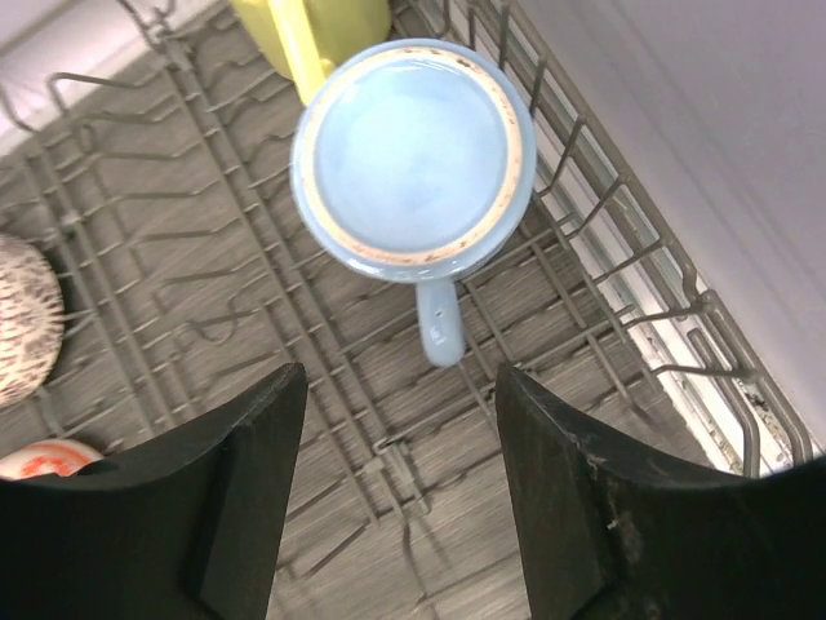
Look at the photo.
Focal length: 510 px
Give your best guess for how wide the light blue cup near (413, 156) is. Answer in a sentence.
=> To fit around the light blue cup near (413, 156), the fingers should spread 98 millimeters.
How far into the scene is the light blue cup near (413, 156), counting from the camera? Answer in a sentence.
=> Looking through the camera, the light blue cup near (413, 156) is about 203 millimeters away.
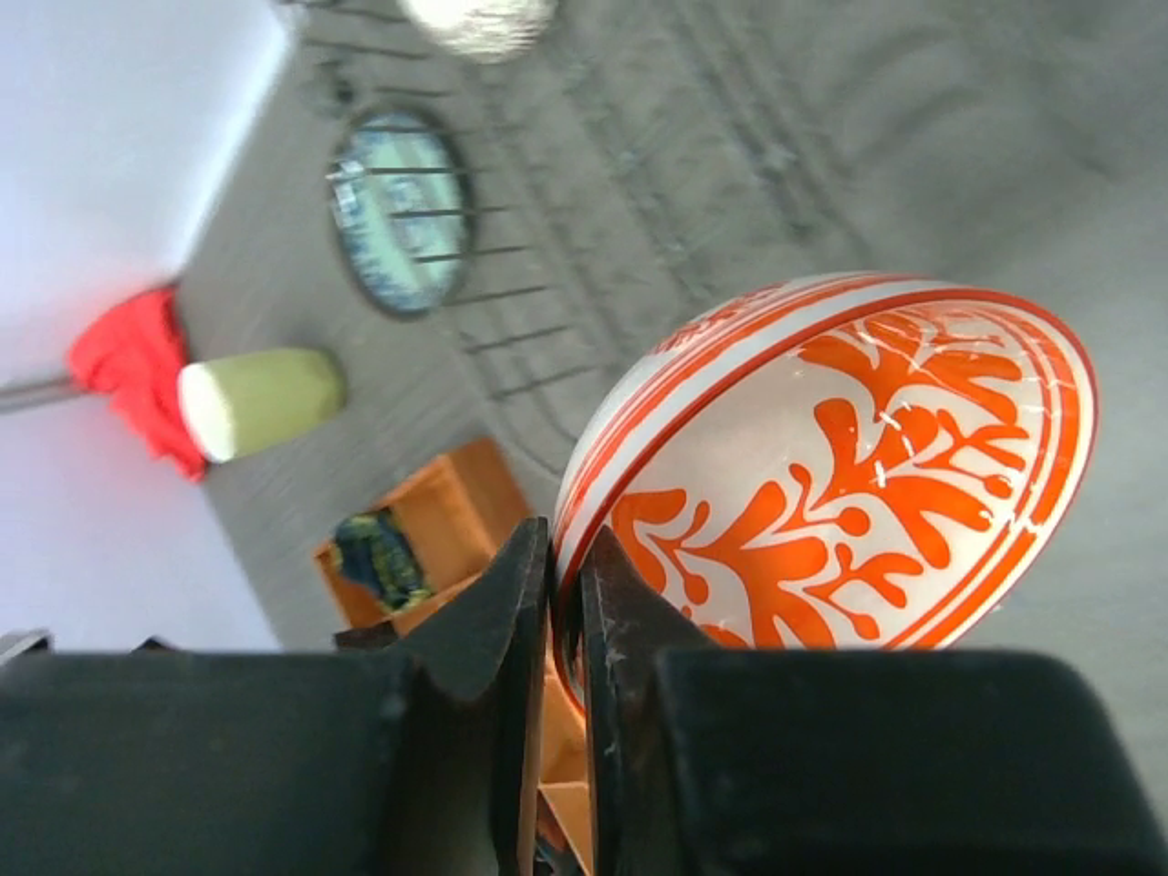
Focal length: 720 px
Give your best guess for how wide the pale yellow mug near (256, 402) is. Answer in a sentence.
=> To fit around the pale yellow mug near (256, 402), the fingers should spread 79 millimeters.
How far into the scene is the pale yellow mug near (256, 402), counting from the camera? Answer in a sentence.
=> Looking through the camera, the pale yellow mug near (256, 402) is about 575 millimeters away.
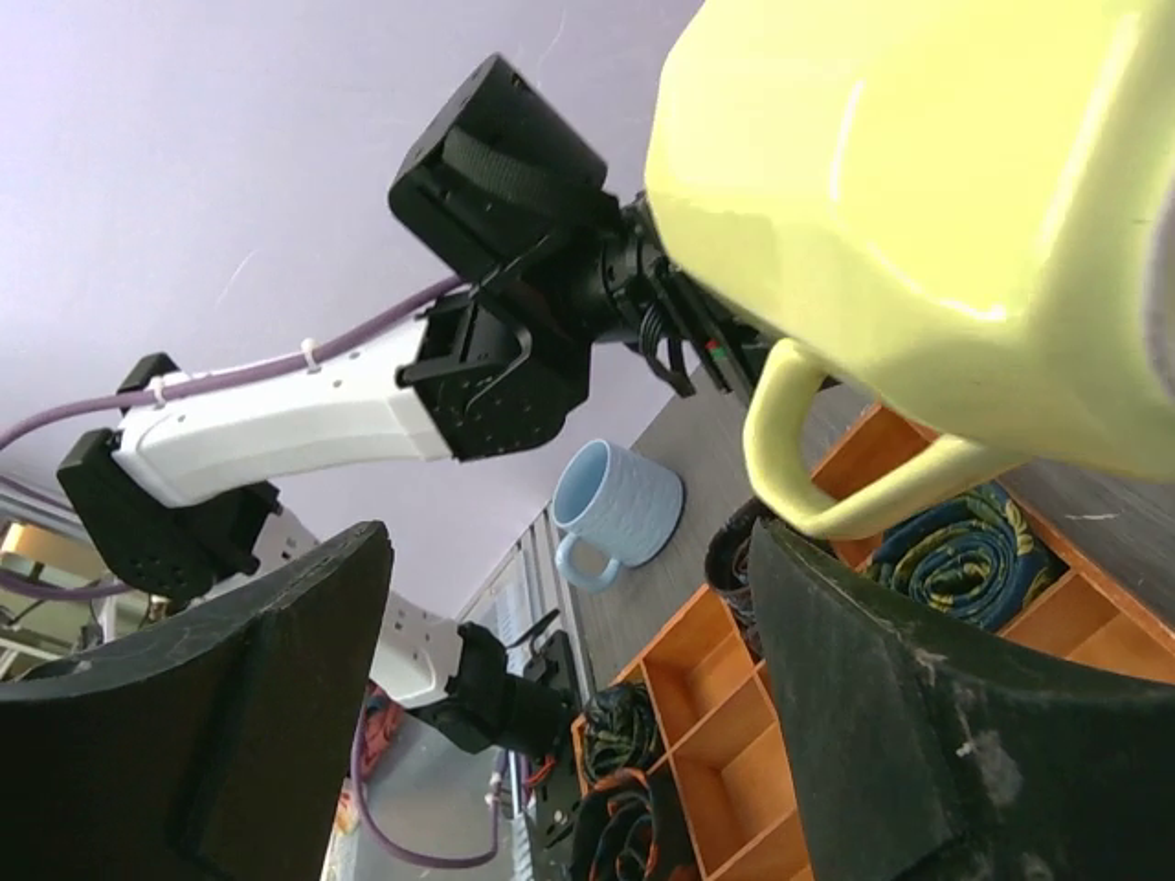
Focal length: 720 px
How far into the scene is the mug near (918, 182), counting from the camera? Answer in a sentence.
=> Looking through the camera, the mug near (918, 182) is about 82 millimeters away.
